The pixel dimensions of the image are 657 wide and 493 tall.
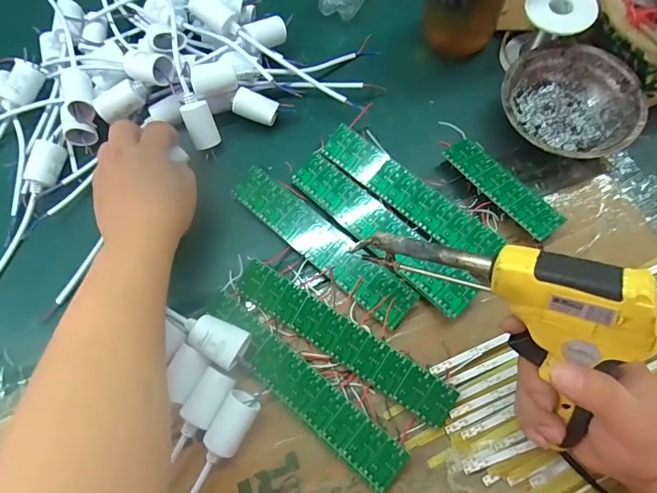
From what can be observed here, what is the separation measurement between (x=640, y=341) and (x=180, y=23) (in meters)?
0.492

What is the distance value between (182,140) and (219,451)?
0.295m

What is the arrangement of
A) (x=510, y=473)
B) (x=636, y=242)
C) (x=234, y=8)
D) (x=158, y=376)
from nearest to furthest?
(x=158, y=376)
(x=510, y=473)
(x=636, y=242)
(x=234, y=8)

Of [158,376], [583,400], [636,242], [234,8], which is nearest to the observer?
[583,400]

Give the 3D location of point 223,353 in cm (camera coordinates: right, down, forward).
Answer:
(-8.4, 8.5, 33.7)

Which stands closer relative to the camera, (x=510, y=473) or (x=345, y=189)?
(x=510, y=473)

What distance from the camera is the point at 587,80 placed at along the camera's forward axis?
0.428m

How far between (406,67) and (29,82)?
0.407m

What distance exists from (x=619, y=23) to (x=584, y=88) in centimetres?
6.0

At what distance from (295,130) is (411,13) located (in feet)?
0.640

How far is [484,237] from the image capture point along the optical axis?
369 mm

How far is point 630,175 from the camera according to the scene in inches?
16.04

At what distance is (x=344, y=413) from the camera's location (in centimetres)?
33.1

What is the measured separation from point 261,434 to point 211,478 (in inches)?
1.94

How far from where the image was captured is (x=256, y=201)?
407 mm

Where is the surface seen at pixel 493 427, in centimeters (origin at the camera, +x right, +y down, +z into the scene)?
(12.9, 14.1, 32.9)

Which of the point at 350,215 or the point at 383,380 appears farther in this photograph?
the point at 350,215

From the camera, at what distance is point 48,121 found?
17.94 inches

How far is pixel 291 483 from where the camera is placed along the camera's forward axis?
33.2 cm

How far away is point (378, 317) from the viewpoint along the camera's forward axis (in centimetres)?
36.2

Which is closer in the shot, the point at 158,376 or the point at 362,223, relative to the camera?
the point at 158,376

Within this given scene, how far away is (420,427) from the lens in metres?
0.337

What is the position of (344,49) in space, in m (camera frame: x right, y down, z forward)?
(0.018, -0.224, 0.479)
